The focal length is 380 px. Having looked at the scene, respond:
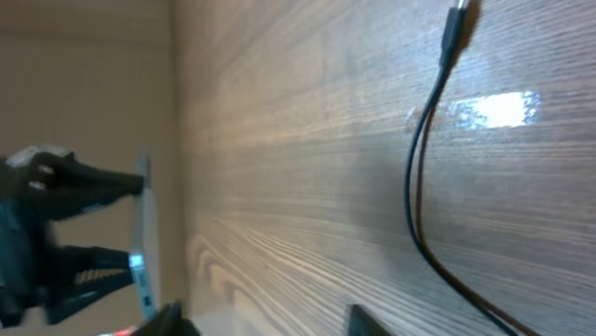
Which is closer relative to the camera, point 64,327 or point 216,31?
point 216,31

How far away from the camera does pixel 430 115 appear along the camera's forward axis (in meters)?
0.267

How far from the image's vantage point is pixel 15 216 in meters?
0.201

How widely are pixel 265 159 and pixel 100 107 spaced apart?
1.740 ft

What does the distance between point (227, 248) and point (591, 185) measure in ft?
1.744

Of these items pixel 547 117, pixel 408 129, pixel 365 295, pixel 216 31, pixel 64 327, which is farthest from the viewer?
pixel 64 327

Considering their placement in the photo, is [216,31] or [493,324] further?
[216,31]

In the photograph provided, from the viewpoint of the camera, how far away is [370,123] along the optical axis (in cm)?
31.7

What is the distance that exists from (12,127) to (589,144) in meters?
0.914

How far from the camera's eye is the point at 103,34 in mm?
819

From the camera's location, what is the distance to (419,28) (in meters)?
0.270

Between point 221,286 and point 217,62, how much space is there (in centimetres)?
39.7

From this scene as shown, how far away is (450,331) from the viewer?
262 mm

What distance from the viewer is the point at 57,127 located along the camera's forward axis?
77.7 centimetres

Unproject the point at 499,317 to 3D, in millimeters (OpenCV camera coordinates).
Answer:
(119, 89, 231)

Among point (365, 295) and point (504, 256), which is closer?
point (504, 256)

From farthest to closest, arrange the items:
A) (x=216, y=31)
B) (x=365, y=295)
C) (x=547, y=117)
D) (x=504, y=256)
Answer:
(x=216, y=31) → (x=365, y=295) → (x=504, y=256) → (x=547, y=117)

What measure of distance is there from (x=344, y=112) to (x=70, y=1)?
2.486ft

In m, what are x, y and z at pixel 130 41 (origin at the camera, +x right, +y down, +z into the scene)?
(-0.385, -0.291, 0.849)

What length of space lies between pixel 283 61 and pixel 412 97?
0.644ft

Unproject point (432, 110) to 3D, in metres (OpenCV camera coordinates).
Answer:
(0.090, -0.038, 0.265)

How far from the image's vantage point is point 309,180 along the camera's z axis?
0.401m

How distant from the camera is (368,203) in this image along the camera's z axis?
12.80 inches
